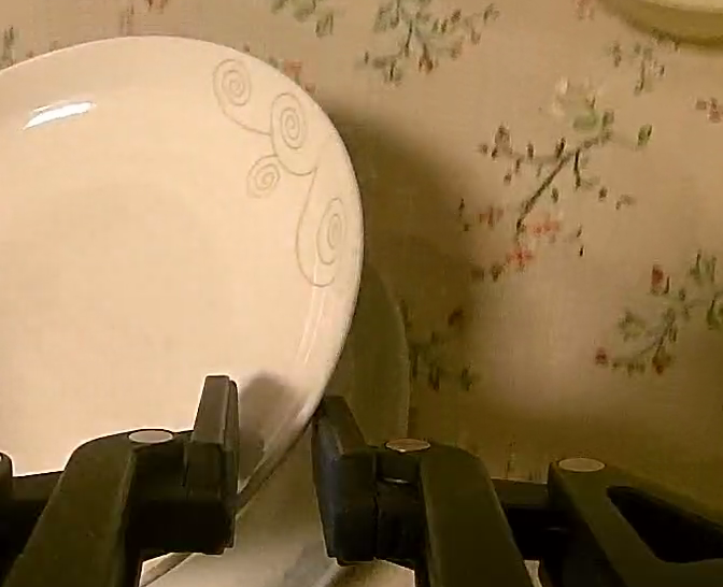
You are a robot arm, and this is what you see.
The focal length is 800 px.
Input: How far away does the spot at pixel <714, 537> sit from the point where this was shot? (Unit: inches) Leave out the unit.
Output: 2.9
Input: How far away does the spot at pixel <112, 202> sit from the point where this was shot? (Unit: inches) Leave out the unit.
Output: 7.3
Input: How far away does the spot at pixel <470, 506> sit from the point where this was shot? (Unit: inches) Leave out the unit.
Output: 3.2
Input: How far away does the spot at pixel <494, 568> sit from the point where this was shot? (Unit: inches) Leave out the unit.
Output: 2.7
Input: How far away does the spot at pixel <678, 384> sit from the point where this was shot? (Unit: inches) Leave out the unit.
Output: 8.8
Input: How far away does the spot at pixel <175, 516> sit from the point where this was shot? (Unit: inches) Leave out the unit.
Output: 3.7
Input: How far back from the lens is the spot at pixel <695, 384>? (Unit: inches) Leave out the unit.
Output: 8.7
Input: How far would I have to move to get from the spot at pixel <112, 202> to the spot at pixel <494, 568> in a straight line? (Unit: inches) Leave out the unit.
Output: 5.7
